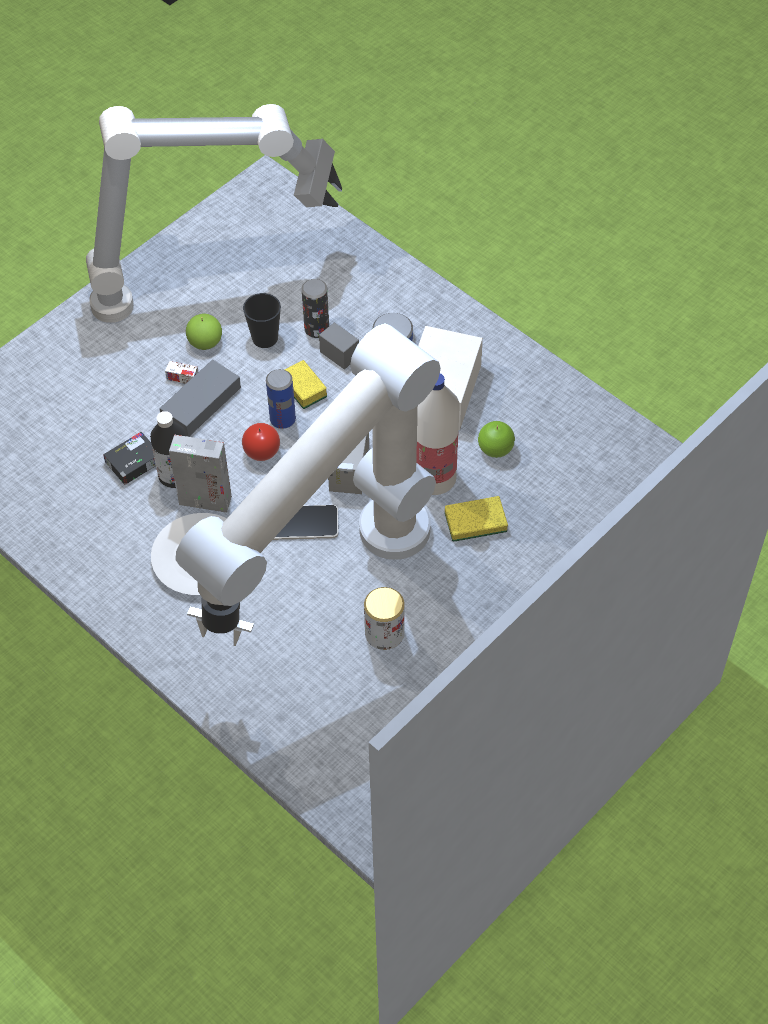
Let me know the depth of the box near <202, 396>. Answer in a sentence.

Its depth is about 3.52m.

In this picture, how far from the camera is the can near <280, 398>? Tell me briefly.

3.43m, roughly.

What's the distance from my viewpoint to the sponge near <306, 385>? Answer in a sentence.

It's about 3.54m away.

How much distance separates the camera from the spot at <340, 373>? Answer in a sentence.

I'd estimate 3.60m.

The spot at <692, 94> or the spot at <181, 409>: which one is farther away from the camera? Answer in a sentence.

The spot at <692, 94> is further away.

